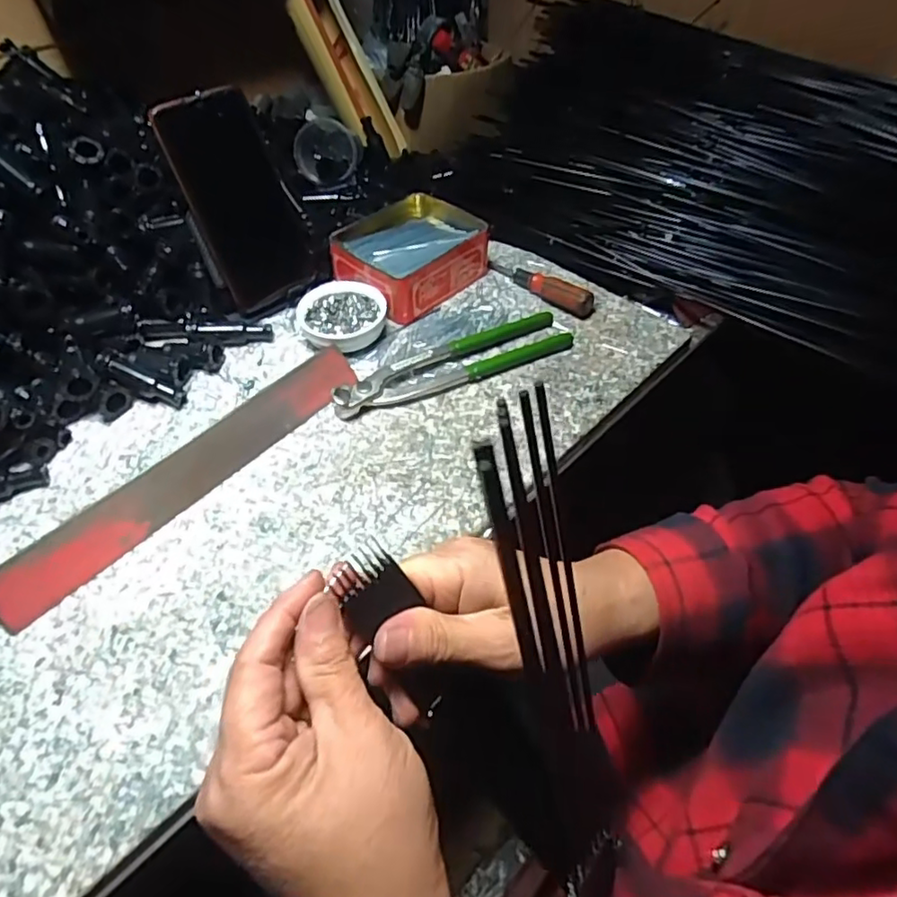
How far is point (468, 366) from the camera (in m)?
0.472
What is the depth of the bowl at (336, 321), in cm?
51.1
